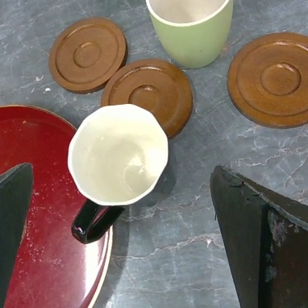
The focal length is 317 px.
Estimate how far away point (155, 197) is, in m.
0.347
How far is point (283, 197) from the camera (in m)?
0.103
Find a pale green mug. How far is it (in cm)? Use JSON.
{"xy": [190, 6], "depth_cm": 35.7}
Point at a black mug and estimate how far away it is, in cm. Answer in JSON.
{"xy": [117, 154], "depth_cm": 30.6}
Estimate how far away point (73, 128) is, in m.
0.369
